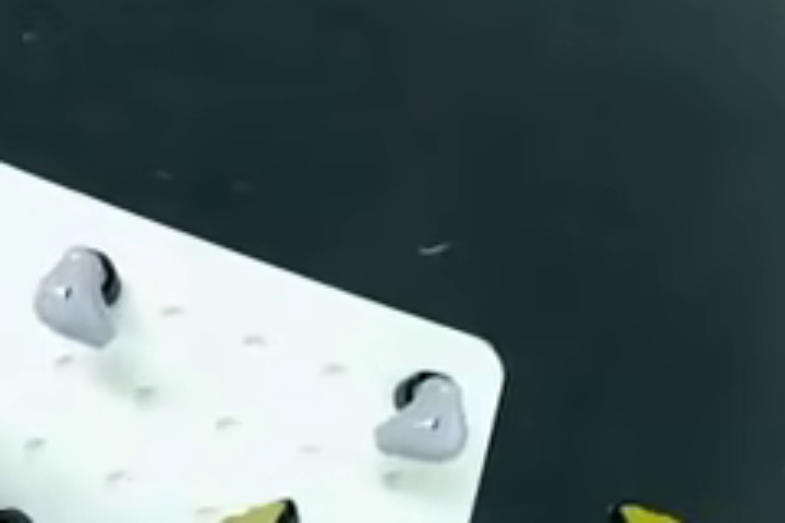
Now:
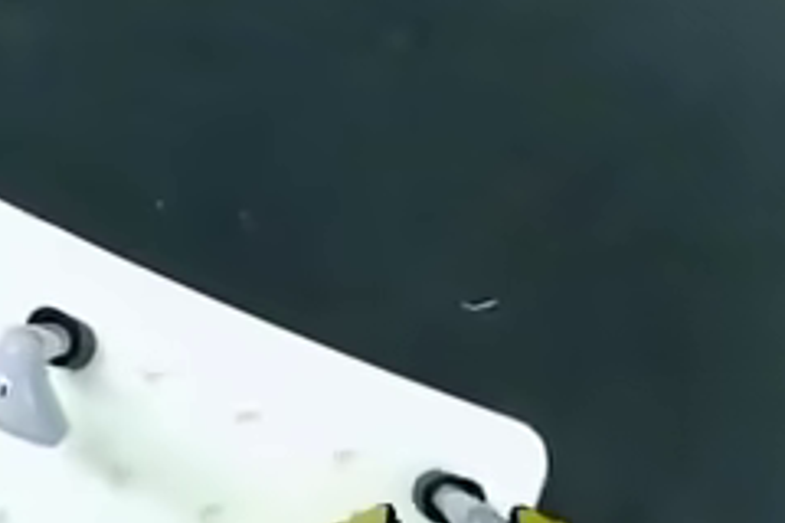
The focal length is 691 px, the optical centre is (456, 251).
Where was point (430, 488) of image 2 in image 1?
[411, 384]
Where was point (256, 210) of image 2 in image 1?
[248, 178]
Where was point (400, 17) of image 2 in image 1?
[355, 25]
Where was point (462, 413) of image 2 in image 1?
[433, 332]
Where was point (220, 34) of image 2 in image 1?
[209, 40]
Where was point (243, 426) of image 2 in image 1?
[251, 347]
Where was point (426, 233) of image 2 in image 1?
[389, 193]
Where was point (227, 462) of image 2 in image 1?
[239, 378]
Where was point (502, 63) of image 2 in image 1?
[440, 59]
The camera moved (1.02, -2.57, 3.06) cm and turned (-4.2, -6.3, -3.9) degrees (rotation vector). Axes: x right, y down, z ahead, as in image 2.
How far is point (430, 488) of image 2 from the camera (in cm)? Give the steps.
In image 1: (411, 384)
Lens distortion: too large to triangulate
Depth by eye ≈ 12.4 cm
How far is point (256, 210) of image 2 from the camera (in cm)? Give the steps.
In image 1: (248, 178)
Lens distortion: small
Corrected for the turn = (248, 178) rotated by (4.2, 6.3, 3.9) degrees = (334, 118)
Shift in y = 118 - 210 = -92 px
Pixels from centre = 118 - 251 = -133 px
Depth = (focal length × move down - pixels from centre × move ahead) / shift = (691 × (-2.57) - (-133) × 3.06) / (-92) = (-1775.87 - (-406.98)) / (-92) = -1368.89 / (-92) = 14.9 cm
